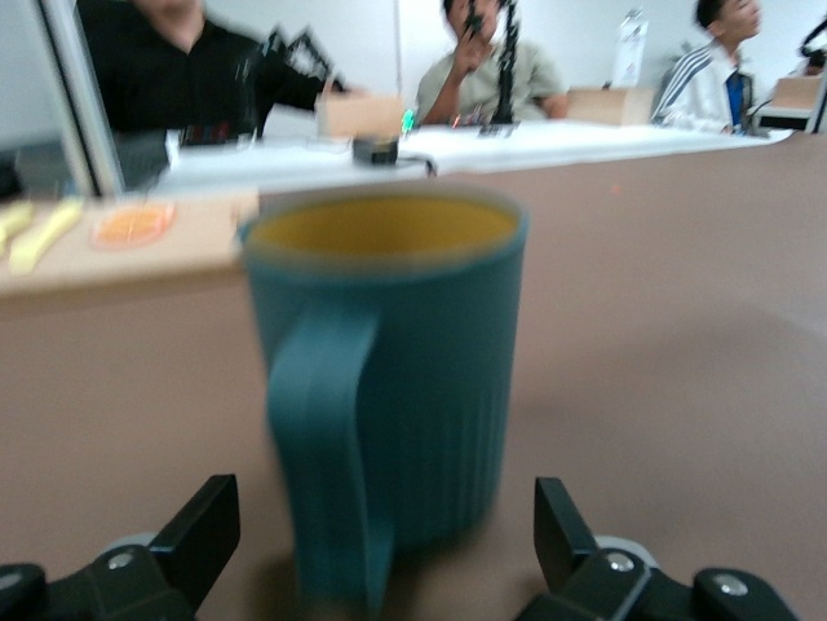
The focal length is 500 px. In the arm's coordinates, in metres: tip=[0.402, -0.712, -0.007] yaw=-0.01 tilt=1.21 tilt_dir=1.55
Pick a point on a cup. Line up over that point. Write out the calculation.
Cup: at (388, 387)
Going straight down, the gripper lands at: (386, 510)
Offset right in the image ≈ 0.003 m
Offset up in the image ≈ -0.016 m, ignoring height (the point only appears above the landing spot because of the viewpoint)
Image right, in the arm's axes = (cos(yaw), sin(yaw)) = (cos(-0.01), sin(-0.01)) = (1.000, -0.010)
Image up, in the arm's axes = (-sin(yaw), cos(yaw)) = (0.010, 1.000)
Move = offset right × image right + offset up × image up = 0.003 × (1.000, -0.010) + (-0.016) × (0.010, 1.000) = (0.003, -0.016) m
New position = tip + move = (0.402, -0.712) + (0.003, -0.016) = (0.405, -0.728) m
Length of the move = √(0.003² + (-0.016)²) = 0.016 m
Already lined up (within 0.02 m)? 0.016 < 0.02, so yes
